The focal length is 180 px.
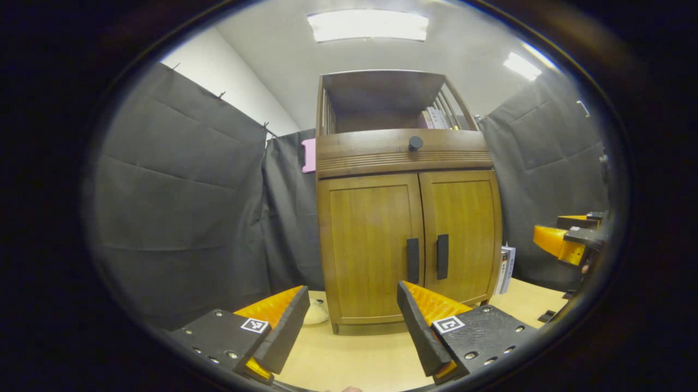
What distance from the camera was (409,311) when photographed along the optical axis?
8.1cm

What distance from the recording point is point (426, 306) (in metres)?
0.08

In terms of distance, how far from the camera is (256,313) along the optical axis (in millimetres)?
68

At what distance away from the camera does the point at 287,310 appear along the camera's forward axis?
8.0 centimetres

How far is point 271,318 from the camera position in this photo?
0.07 metres

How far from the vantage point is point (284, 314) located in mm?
73
